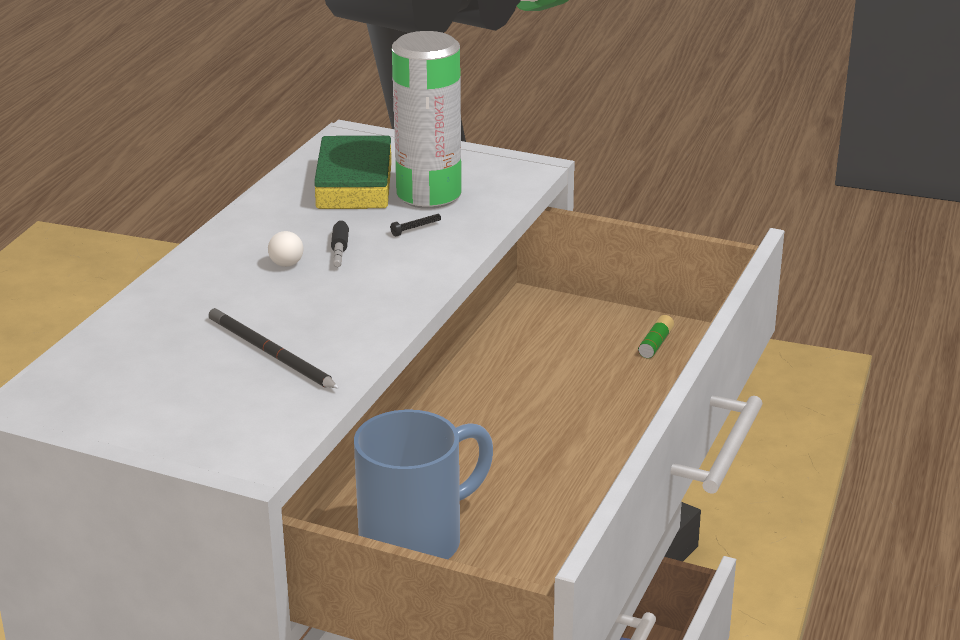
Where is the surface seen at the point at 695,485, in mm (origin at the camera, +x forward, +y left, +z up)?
(1827, -233, -179)

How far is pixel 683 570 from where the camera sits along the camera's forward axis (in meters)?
1.559

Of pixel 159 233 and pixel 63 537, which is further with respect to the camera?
pixel 159 233

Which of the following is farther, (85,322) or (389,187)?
(389,187)

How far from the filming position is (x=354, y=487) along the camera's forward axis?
1.221 meters

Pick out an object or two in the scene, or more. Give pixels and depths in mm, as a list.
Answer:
- sponge [353, 172]: 1361 mm
- plug [339, 241]: 1292 mm

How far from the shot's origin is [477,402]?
1.317 meters

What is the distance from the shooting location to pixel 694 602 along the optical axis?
5.156 feet

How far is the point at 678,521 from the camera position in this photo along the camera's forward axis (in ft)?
5.050

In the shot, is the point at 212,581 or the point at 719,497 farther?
the point at 719,497

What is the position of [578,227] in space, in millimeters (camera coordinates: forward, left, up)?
(1429, -83, 78)

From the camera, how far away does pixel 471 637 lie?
1.040 metres

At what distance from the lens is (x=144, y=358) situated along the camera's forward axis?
1165mm

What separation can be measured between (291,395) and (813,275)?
2760 mm

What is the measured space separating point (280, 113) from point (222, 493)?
140.80 inches

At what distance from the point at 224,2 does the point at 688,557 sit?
12.791 ft

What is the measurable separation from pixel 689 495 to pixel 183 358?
79.3cm

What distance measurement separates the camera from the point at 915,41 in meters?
3.892
